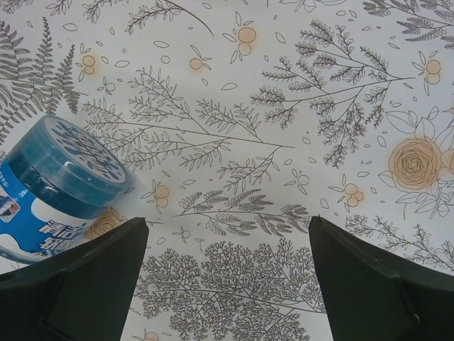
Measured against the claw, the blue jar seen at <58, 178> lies left.
